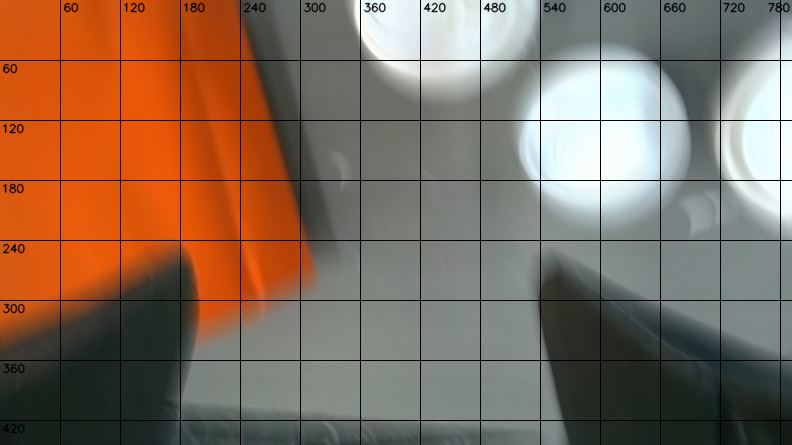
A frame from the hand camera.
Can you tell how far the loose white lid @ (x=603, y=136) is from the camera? Maybe 36.1 centimeters.
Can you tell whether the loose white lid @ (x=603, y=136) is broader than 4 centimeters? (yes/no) yes
